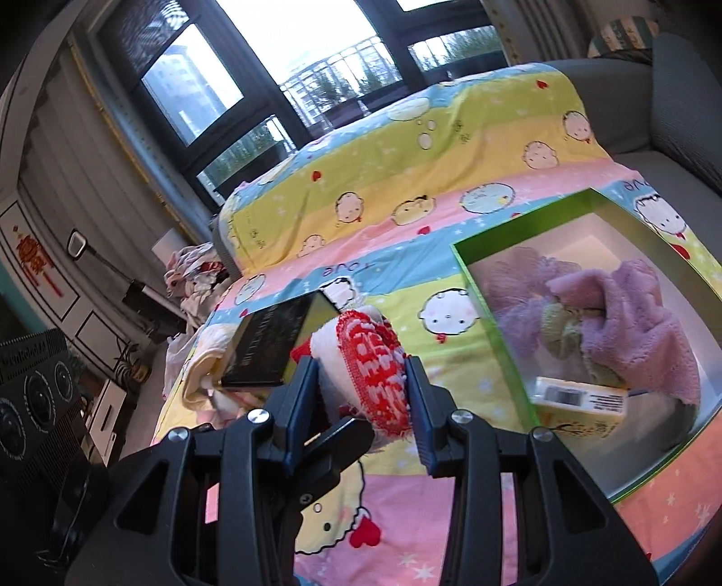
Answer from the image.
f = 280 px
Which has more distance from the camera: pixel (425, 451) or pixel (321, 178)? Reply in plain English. Measured from the camera, the farther of pixel (321, 178) and pixel (425, 451) is pixel (321, 178).
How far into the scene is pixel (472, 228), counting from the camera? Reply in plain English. Looking through the camera, pixel (472, 228) is about 15 inches away.
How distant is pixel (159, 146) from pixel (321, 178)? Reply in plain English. The straight-line distance between pixel (321, 178) and pixel (159, 146) is 48 inches.
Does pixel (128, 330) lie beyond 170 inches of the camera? No.
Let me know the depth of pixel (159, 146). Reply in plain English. Judging by eye, pixel (159, 146) is 41 inches from the camera.
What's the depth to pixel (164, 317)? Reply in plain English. Pixel (164, 317) has a depth from the camera of 48 inches.
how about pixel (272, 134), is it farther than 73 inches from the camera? No.
